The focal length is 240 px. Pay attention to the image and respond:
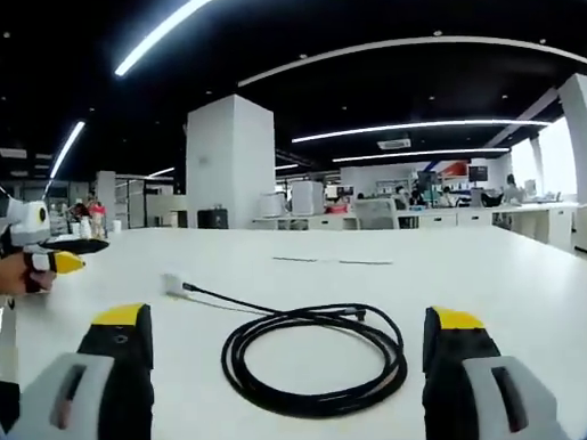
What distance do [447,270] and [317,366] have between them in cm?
33.4

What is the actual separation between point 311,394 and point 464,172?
6453 millimetres

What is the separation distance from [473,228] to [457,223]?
61.10 inches

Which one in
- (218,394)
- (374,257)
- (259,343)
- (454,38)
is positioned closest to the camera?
(218,394)

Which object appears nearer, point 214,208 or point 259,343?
point 259,343

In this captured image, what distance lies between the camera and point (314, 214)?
2.799 metres

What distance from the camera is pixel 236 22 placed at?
1.810 m

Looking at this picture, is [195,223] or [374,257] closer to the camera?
[374,257]

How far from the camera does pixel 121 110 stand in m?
3.008

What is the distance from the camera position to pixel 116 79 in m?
2.203

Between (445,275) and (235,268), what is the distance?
42.7 cm

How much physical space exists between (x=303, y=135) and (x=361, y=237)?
4.771m

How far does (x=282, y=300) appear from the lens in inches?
12.98

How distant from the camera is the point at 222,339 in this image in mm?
220

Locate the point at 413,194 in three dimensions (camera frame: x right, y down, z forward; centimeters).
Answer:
(291.1, -58.8, 530.7)

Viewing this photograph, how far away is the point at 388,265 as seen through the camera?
0.473m

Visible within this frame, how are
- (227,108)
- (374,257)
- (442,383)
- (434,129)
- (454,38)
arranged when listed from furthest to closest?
(434,129), (227,108), (454,38), (374,257), (442,383)

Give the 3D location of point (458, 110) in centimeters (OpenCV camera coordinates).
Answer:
(335.9, -214.5, 361.4)

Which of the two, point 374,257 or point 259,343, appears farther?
point 374,257

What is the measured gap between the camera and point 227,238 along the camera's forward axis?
104.6 cm

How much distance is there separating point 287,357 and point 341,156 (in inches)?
216.52

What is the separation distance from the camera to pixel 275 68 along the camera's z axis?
273.1cm

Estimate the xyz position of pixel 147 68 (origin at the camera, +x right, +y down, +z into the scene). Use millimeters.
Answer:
(-1904, -1943, 2235)
